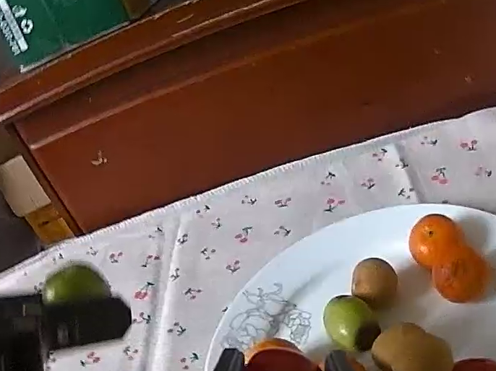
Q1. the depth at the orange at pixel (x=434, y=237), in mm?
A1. The depth is 299 mm.

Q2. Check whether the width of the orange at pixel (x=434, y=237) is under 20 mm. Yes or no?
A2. No.

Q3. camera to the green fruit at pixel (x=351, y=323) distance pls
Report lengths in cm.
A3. The depth is 27.7 cm.

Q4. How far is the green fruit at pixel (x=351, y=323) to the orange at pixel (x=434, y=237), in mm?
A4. ~71 mm

